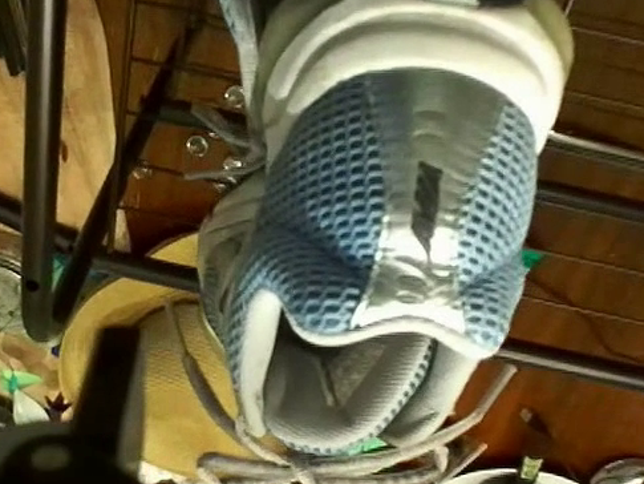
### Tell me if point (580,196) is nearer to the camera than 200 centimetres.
yes

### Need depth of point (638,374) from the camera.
approx. 55.2 centimetres

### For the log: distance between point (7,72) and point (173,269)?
approx. 37.0 centimetres

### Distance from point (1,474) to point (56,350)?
approx. 90.3 centimetres

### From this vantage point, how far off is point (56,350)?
approx. 97.7 centimetres

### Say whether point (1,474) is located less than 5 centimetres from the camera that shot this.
no

